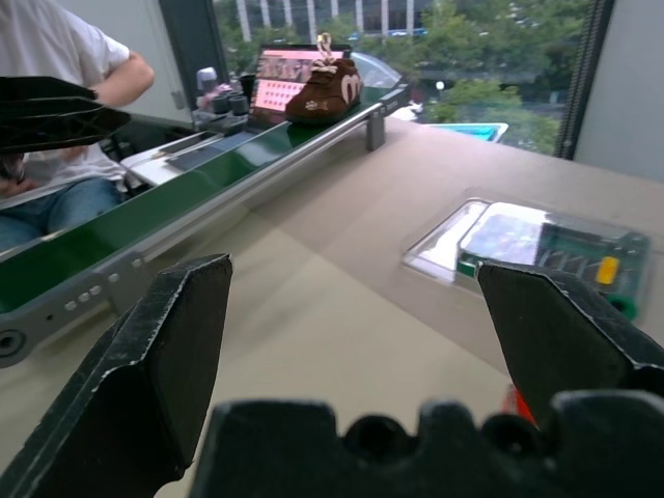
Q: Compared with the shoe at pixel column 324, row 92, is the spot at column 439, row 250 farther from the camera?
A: No.
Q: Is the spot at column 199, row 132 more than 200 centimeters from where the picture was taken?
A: No.
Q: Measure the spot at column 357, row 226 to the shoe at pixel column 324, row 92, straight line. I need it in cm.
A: 24.2 centimeters.
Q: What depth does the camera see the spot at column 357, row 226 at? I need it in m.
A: 0.500 meters.
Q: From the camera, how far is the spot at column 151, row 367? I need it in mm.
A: 59 millimeters.
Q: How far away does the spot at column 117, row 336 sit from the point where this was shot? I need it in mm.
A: 62 millimeters.
